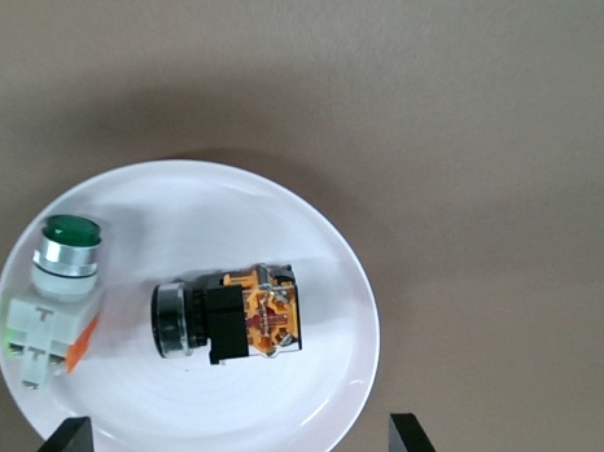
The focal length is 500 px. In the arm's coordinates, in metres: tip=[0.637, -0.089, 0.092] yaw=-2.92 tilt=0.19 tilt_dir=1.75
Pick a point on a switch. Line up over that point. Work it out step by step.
Switch: at (230, 315)
Going straight down, the gripper lands at: (249, 326)
Gap right in the picture ≈ -0.009 m
Gap up in the picture ≈ 0.006 m
Picture right, in the arm's axes = (cos(yaw), sin(yaw)) = (cos(-2.92), sin(-2.92)) = (-0.976, -0.220)
Picture up, in the arm's axes = (-sin(yaw), cos(yaw)) = (0.220, -0.976)
Move = gap right × picture right + gap up × picture up = -0.009 × (-0.976, -0.220) + 0.006 × (0.220, -0.976) = (0.010, -0.004) m
New position = tip + move = (0.637, -0.089) + (0.010, -0.004) = (0.647, -0.093) m
Length of the move = √(0.010² + (-0.004)²) = 0.011 m
Already lined up (within 0.02 m)? 0.011 < 0.02, so yes
